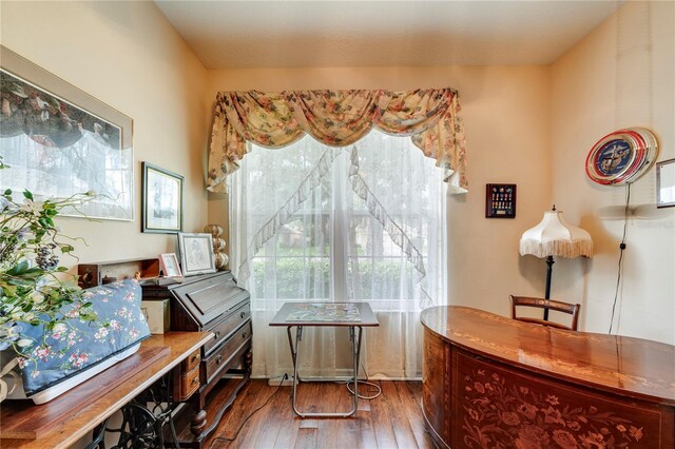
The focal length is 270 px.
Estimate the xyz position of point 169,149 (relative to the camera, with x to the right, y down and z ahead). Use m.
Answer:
(-1.26, -0.57, 2.00)

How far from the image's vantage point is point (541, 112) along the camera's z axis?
2.49 meters

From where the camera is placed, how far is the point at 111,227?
147 centimetres

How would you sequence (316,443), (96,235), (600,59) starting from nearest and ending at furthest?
(96,235) → (316,443) → (600,59)

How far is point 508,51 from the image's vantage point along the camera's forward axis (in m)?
2.30

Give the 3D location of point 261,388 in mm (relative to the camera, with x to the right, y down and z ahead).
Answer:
(-670, 1436, 2332)

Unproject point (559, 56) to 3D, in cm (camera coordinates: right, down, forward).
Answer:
(198, -150, 237)

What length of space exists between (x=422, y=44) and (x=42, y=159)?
2540 millimetres

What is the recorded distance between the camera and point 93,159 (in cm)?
136

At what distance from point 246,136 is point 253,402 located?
2235 mm

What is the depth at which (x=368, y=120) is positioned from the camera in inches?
92.0

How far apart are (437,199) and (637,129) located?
1.34 meters

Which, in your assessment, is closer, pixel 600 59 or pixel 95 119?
pixel 95 119

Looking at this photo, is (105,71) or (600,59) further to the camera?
(600,59)

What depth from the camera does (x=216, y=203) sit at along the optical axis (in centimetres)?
255

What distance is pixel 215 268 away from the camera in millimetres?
2211

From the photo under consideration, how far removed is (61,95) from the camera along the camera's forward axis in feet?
3.99

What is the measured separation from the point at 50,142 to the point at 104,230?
47 cm

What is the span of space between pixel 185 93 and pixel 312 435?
2.76m

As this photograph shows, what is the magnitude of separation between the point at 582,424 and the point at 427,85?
2.54 meters

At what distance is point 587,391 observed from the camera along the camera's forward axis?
1.06 m

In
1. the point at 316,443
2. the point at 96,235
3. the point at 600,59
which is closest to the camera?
the point at 96,235

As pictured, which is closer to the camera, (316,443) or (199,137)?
(316,443)
